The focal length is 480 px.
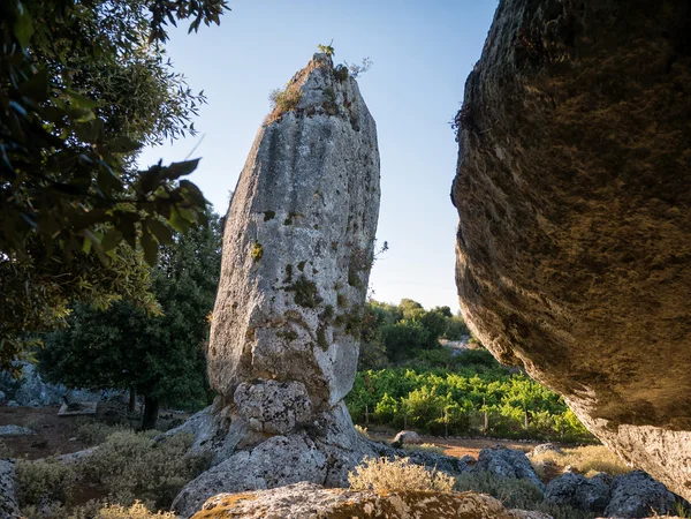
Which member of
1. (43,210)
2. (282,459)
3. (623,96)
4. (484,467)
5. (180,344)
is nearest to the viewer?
(43,210)

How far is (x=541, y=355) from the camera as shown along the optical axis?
3943mm

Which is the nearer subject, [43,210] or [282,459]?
[43,210]

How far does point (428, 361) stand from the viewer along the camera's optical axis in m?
36.1

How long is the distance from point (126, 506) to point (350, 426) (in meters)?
4.60

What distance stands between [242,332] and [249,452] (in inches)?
96.5

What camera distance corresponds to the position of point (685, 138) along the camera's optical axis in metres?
2.18

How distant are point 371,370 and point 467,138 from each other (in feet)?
87.0

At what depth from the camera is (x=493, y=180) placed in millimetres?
2986

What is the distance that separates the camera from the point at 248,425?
919cm

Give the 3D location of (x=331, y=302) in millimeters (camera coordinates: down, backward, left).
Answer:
(938, -10445, 313)

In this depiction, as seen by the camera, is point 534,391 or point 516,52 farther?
point 534,391

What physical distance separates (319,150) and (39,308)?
748cm

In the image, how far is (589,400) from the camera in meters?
4.39

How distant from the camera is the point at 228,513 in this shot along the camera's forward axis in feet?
10.9

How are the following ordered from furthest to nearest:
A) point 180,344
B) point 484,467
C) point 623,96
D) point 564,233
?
point 180,344, point 484,467, point 564,233, point 623,96

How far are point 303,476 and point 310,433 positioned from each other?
109cm

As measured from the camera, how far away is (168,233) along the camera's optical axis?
1440 millimetres

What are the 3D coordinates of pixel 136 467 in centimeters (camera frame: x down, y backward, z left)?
(366, -847, 368)

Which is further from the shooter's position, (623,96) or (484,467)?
(484,467)

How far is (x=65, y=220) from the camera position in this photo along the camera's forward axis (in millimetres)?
1363

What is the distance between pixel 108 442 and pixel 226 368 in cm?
262

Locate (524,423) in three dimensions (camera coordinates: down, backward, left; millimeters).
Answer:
(6683, -19594, -7293)
